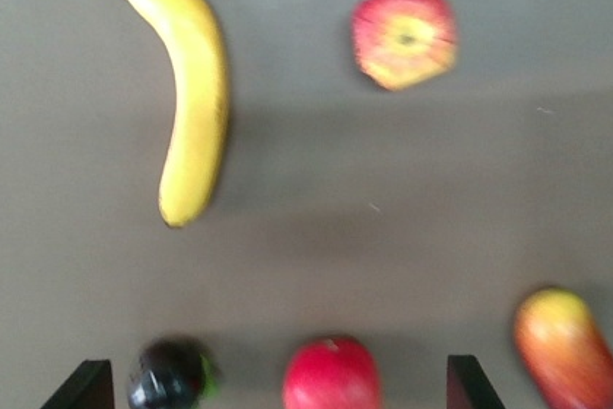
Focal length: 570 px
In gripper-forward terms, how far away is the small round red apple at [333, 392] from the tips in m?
0.235 meters
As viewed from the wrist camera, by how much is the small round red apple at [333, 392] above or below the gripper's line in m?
down by 0.130 meters
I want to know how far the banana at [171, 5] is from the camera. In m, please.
0.377 meters
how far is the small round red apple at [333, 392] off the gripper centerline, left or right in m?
right by 0.020 meters
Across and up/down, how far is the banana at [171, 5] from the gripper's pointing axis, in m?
left by 0.089 meters, up by 0.144 meters
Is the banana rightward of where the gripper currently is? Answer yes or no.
no
